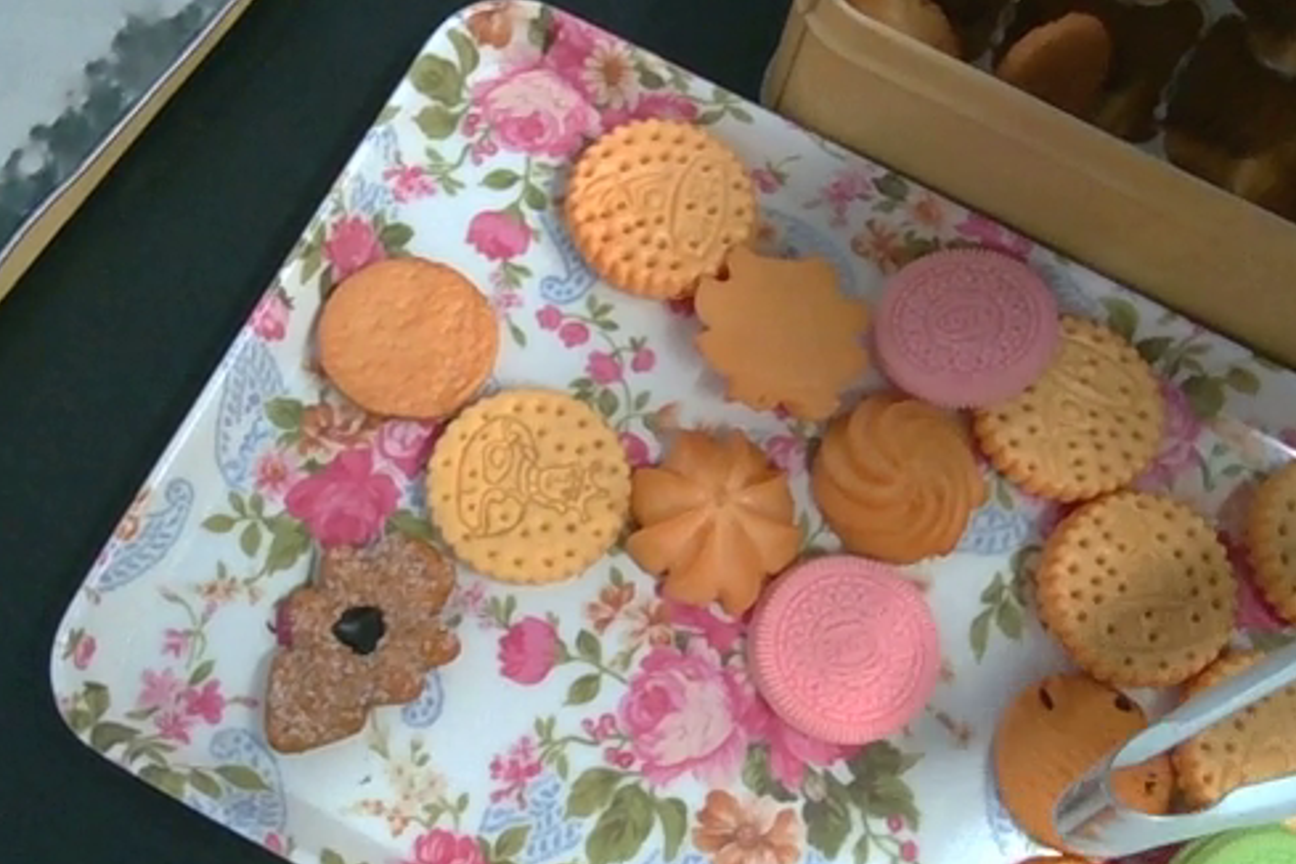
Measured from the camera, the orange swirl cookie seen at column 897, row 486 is 0.272 m away.
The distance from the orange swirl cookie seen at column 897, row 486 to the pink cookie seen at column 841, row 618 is 0.034 m.
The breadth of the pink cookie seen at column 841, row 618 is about 0.045 m.
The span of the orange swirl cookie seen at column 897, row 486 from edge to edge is 0.040 m.
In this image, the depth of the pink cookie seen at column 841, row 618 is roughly 0.272 m.
